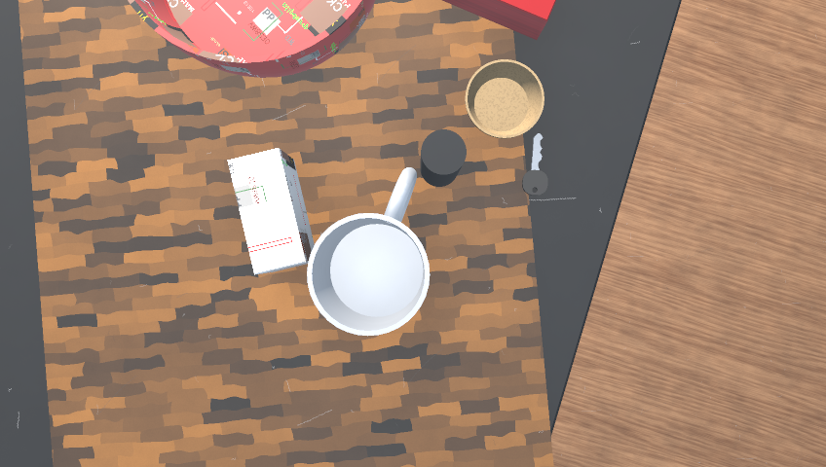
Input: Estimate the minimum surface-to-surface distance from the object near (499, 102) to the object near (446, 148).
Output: ~23 mm
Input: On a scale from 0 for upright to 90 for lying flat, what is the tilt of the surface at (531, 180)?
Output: ~90 degrees
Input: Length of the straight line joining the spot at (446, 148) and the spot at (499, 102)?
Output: ~101 mm
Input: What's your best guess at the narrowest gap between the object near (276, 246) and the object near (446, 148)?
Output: ~88 mm
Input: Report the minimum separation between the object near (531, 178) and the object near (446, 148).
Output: ~47 mm
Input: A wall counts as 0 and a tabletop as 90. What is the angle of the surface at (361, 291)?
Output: ~90 degrees
